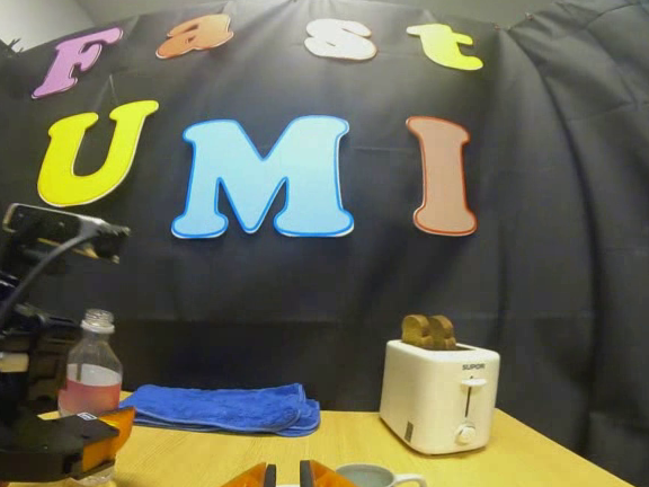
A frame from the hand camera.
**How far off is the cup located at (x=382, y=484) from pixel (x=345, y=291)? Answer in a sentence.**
The segment joining pixel (x=345, y=291) and the cup located at (x=382, y=484) has a length of 17.8 inches.

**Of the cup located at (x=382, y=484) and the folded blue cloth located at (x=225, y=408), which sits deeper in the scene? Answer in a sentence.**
Of the cup located at (x=382, y=484) and the folded blue cloth located at (x=225, y=408), the more distant from the viewpoint is the folded blue cloth.

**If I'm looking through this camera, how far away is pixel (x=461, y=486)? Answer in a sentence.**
The depth of pixel (x=461, y=486) is 12.1 inches.

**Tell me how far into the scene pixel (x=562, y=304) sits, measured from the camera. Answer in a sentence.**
Relative to the camera, pixel (x=562, y=304) sits at a depth of 25.2 inches.

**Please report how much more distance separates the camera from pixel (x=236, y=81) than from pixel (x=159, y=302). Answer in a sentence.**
Along the optical axis, pixel (x=236, y=81) is offset behind pixel (x=159, y=302) by 5.0 inches.

